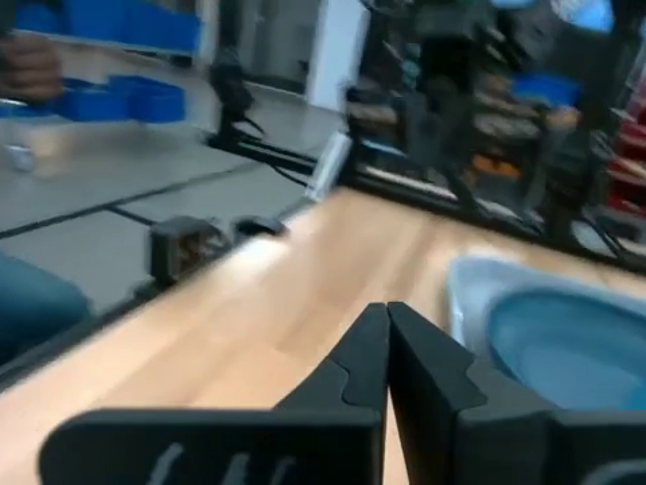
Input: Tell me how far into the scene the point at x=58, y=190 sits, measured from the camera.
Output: Approx. 247 centimeters
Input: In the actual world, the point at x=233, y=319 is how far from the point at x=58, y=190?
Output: Approx. 255 centimeters
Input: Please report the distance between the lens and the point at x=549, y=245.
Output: Approx. 66 centimeters
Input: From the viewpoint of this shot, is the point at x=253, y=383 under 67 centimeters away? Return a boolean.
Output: True
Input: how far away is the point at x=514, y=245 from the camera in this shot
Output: Approx. 65 centimeters
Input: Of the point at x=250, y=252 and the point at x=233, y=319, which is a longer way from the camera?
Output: The point at x=250, y=252
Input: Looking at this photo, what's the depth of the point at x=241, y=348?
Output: Approx. 33 centimeters
